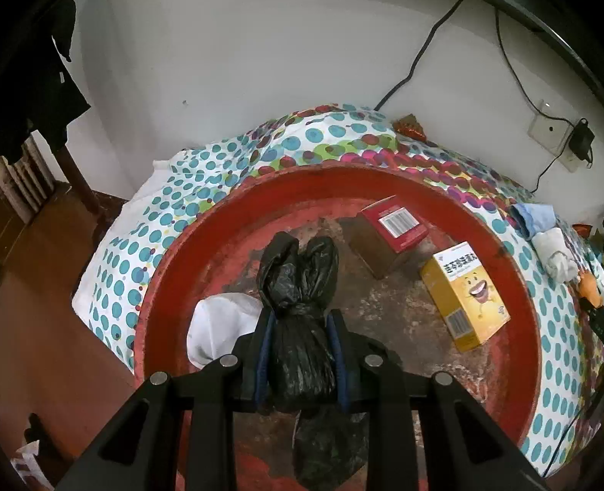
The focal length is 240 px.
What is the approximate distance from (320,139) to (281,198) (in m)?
0.130

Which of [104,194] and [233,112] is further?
[104,194]

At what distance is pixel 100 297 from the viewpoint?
11.13 inches

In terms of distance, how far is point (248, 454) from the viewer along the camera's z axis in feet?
0.351

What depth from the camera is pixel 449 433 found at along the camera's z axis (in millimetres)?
39

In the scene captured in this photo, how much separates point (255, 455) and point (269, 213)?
0.205 meters

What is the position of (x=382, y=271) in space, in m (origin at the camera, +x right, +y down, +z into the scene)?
(0.065, 0.020, 0.182)

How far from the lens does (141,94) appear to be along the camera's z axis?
17.80 inches

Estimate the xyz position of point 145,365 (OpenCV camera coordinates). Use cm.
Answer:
(-9.5, 7.1, 10.5)

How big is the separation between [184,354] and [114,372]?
0.962 metres

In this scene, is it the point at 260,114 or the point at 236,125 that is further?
the point at 236,125

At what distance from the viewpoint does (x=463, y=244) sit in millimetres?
181

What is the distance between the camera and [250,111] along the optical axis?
1.467ft

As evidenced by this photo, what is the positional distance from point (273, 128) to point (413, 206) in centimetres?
30.2

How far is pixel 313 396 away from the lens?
0.260 feet

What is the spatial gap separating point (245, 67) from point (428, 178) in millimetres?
397

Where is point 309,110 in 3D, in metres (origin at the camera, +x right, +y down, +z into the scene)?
(0.011, -0.217, 0.334)

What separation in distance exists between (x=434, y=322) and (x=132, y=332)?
38.3cm

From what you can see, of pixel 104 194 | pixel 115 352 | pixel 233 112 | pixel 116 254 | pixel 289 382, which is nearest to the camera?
pixel 289 382

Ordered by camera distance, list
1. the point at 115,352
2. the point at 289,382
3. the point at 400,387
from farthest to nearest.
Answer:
1. the point at 115,352
2. the point at 289,382
3. the point at 400,387

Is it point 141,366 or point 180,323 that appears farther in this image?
point 180,323

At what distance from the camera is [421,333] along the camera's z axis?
0.165 meters

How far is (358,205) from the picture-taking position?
0.240 metres
